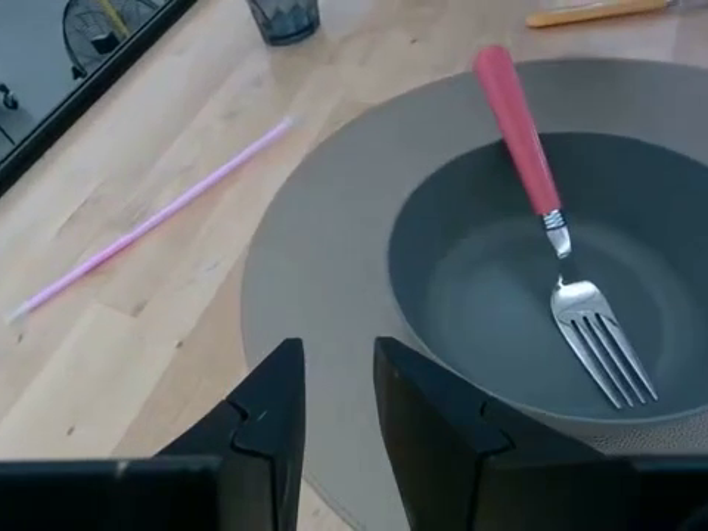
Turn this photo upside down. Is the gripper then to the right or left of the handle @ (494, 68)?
Right.
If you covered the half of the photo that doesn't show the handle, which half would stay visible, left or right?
Right.
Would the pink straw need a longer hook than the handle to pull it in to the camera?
Yes.
